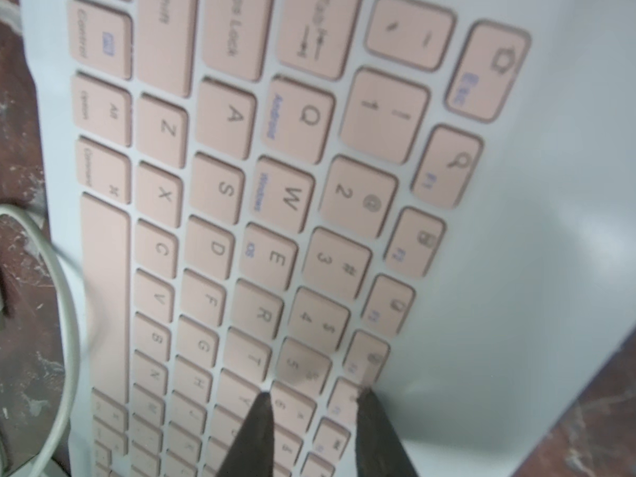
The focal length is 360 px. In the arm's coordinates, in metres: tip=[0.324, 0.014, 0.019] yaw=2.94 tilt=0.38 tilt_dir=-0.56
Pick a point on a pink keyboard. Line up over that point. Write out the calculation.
Pink keyboard: at (236, 222)
Going straight down, the gripper lands at: (322, 393)
Offset right in the image ≈ -0.023 m
Offset up in the image ≈ 0.046 m
Image right, in the arm's axes = (cos(yaw), sin(yaw)) = (cos(2.94), sin(2.94)) = (-0.980, 0.200)
Image up, in the arm's axes = (-sin(yaw), cos(yaw)) = (-0.200, -0.980)
Move = offset right × image right + offset up × image up = -0.023 × (-0.980, 0.200) + 0.046 × (-0.200, -0.980) = (0.013, -0.050) m
New position = tip + move = (0.324, 0.014) + (0.013, -0.050) = (0.337, -0.036) m
Length of the move = √(0.013² + (-0.050)²) = 0.052 m
Lined up before moving (within 0.02 m)? 0.052 ≥ 0.02, so no
